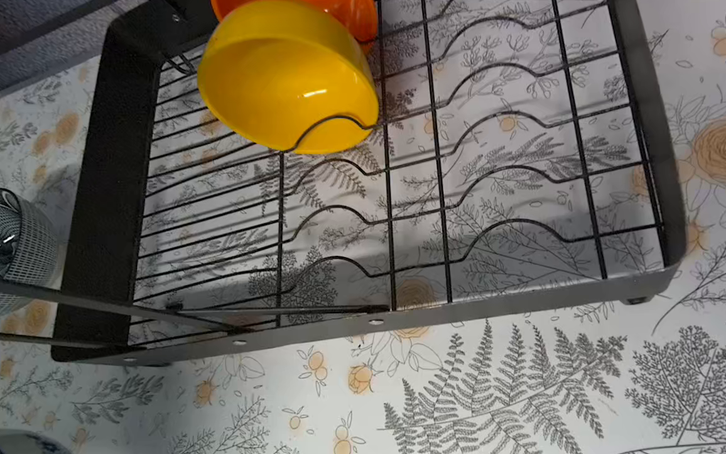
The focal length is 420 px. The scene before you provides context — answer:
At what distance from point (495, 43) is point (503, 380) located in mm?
228

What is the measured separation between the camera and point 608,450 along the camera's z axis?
20.2 centimetres

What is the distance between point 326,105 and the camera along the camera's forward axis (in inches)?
13.14

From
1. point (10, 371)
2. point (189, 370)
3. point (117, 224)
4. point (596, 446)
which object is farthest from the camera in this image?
point (10, 371)

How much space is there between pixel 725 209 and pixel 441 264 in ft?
0.565

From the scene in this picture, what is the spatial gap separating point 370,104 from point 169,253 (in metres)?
0.232

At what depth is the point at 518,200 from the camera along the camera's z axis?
27.1 centimetres

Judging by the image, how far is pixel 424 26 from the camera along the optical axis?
1.129ft

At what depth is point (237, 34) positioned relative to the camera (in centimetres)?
26.1

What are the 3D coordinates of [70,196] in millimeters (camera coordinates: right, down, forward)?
(-300, -25, 522)

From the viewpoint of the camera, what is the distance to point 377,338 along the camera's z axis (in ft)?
0.960

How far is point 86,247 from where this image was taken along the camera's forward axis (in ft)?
1.219

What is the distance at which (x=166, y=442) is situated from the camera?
356mm

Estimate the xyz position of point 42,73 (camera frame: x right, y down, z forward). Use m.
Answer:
(-0.413, -0.184, 0.679)

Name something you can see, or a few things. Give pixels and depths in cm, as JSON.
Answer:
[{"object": "rack", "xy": [93, 187], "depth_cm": 38.8}]

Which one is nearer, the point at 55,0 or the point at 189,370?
the point at 189,370

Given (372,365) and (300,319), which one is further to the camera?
(300,319)
